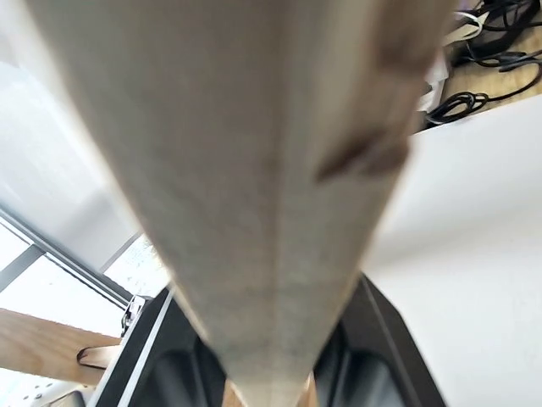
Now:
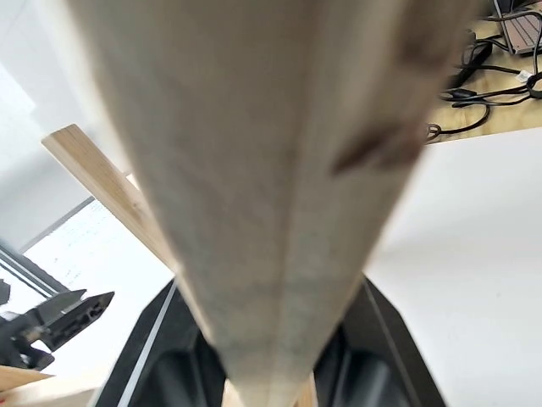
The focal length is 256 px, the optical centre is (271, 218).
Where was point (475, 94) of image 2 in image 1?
[524, 54]
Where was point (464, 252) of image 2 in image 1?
[528, 219]
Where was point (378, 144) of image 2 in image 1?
on the gripper
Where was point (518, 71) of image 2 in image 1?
out of view
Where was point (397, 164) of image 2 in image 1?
on the gripper
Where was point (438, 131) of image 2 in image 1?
[485, 99]
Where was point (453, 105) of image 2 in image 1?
[500, 70]
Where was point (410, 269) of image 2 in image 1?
[467, 244]
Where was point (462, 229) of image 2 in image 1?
[524, 196]
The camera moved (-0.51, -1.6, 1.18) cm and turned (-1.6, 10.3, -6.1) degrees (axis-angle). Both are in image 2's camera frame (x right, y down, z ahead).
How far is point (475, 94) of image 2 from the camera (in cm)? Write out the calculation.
Match in image 1: (524, 54)
Lens distortion: too large to triangulate
Estimated depth ≈ 45.9 cm
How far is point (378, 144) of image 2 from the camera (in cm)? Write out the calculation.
Match in image 1: it moves with the camera, so can't triangulate
Estimated depth ≈ 3.9 cm
